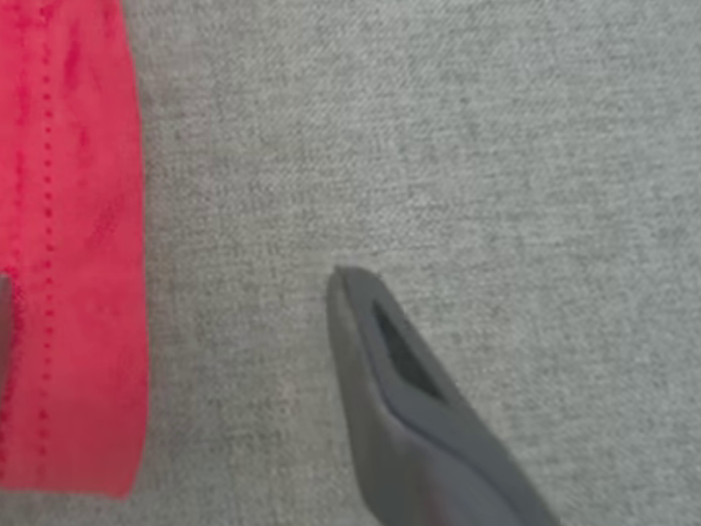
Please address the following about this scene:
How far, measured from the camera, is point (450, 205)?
0.430ft

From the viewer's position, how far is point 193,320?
12.0cm

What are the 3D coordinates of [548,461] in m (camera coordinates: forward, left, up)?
(0.123, -0.028, -0.029)

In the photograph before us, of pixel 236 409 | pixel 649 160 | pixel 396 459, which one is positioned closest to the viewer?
pixel 396 459

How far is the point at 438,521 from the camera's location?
0.08 m

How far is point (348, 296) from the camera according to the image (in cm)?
10.6

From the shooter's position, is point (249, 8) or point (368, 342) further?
point (249, 8)

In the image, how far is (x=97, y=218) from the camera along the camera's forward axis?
0.12 m

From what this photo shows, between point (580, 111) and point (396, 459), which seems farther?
point (580, 111)

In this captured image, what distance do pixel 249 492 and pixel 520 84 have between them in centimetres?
7.9

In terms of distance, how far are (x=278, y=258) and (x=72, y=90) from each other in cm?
4.5

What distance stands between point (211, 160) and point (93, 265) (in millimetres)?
25

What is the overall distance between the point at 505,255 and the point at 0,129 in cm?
8.3

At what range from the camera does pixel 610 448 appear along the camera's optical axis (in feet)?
0.41

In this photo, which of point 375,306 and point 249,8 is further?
point 249,8

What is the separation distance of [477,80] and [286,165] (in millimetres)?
35

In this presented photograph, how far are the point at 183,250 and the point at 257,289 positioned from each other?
1.3cm

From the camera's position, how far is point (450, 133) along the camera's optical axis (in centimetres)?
13.5

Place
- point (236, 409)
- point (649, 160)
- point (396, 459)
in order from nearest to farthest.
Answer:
point (396, 459), point (236, 409), point (649, 160)

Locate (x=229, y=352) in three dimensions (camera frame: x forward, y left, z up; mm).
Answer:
(120, 18, -13)

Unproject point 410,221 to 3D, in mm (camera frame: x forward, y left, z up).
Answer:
(129, -9, 7)

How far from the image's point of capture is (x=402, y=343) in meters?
0.10

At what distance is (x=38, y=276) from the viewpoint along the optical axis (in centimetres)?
12.0
